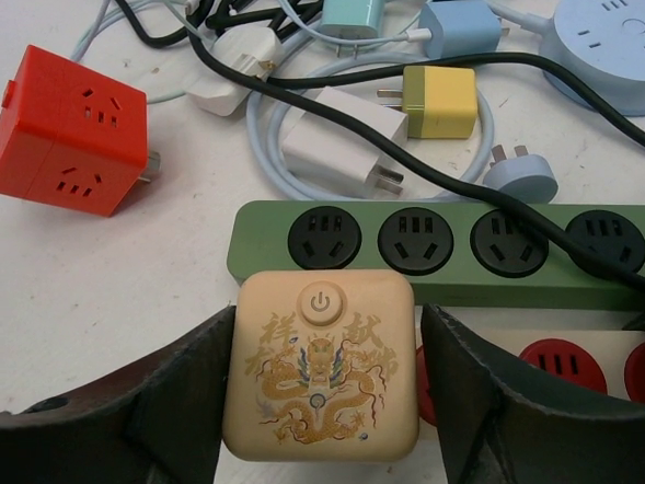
(1) Depth reading at the teal USB charger plug at 354,2? Round it. Use a full sentence.
Solution: Relative to the camera, the teal USB charger plug at 354,2 sits at a depth of 29 centimetres.
(2) Do you know how far the fingertips are from the green power strip at 463,283? Round it. Use a full sentence.
Solution: From the end effector fingertips to the green power strip at 463,283 it is 8 centimetres.
